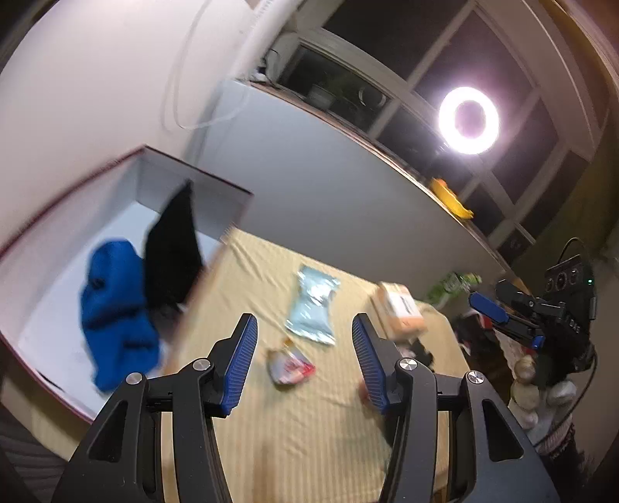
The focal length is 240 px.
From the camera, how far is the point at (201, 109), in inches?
Approximately 18.1 inches
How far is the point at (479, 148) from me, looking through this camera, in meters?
Approximately 0.668 meters
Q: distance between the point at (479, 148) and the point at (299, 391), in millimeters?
Approximately 990 millimeters
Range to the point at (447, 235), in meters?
Approximately 0.818 meters
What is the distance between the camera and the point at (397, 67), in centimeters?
Approximately 94.6 centimeters
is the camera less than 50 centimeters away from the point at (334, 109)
No
